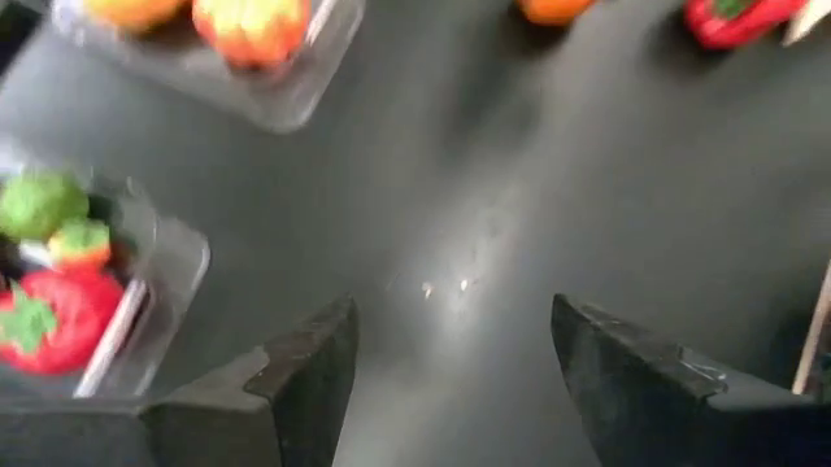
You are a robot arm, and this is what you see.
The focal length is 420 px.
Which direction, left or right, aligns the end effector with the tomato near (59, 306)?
From what I can see, left.
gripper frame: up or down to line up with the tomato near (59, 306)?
You'd move down.
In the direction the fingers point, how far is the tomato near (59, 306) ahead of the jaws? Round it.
Still 13 cm.
